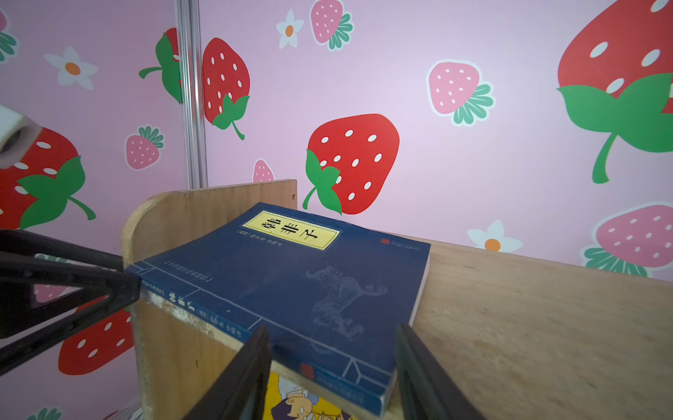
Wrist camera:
Best lateral move for the gripper to line up with the yellow label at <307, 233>: left.
camera-frame move from the yellow label at <307, 233> to the navy book at <326, 279>: 19 millimeters right, 21 millimeters down and 60 millimeters back
